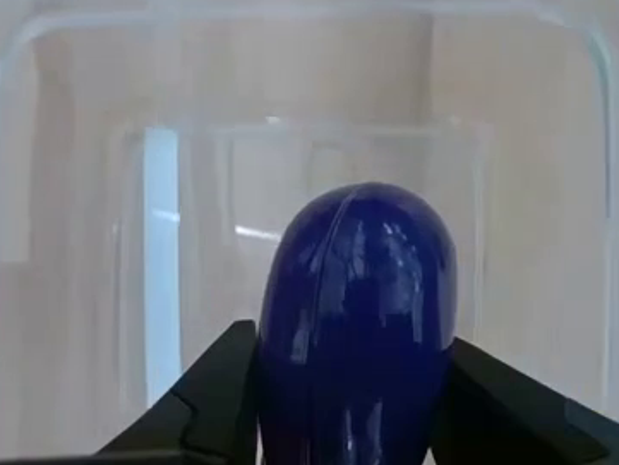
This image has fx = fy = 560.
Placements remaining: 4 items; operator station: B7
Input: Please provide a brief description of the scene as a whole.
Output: A gripper with black fingers holds a glossy, dark blue object with a rounded end. Behind it is a clear, square container with rounded corners. The surface visible through the container is pale and looks like wood.
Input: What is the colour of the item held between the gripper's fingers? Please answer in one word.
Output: Blue
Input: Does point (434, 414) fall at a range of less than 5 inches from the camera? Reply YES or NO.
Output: YES.
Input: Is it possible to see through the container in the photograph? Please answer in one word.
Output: Yes
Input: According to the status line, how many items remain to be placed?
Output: There are 4 items remaining to be placed.
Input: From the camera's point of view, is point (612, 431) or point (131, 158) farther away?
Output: Point (131, 158).
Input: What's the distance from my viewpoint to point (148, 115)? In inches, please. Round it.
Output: About 8 inches.
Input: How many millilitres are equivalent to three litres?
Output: 3,000 millilitres
